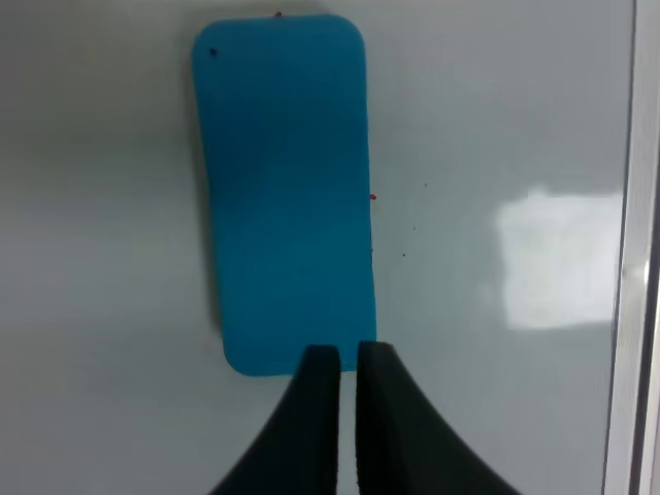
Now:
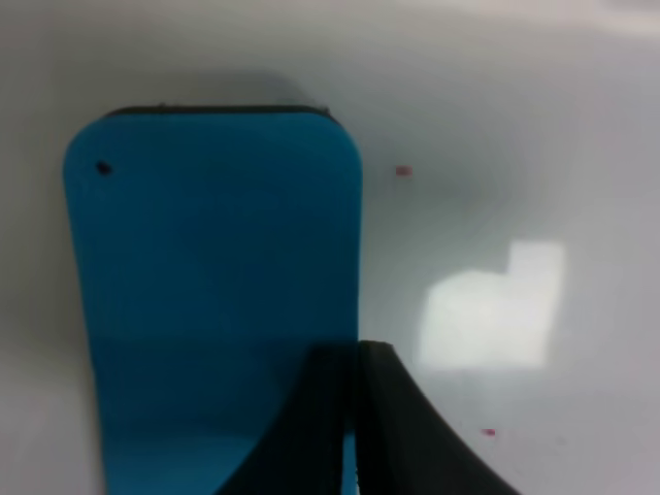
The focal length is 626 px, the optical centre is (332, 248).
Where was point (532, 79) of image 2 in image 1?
out of view
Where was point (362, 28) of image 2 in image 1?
out of view
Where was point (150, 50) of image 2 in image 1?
out of view
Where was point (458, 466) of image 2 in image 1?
on the gripper
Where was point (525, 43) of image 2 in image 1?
out of view
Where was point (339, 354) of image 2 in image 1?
on the gripper
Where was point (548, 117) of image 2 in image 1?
out of view
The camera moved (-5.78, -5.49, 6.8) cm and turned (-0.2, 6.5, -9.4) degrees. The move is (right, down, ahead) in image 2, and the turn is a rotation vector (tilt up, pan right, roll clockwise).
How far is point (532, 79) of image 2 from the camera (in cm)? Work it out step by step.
In image 1: out of view, so can't triangulate
Estimated depth ≈ 11.6 cm
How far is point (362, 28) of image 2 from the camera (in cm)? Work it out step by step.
In image 1: out of view, so can't triangulate
Estimated depth ≈ 11.1 cm
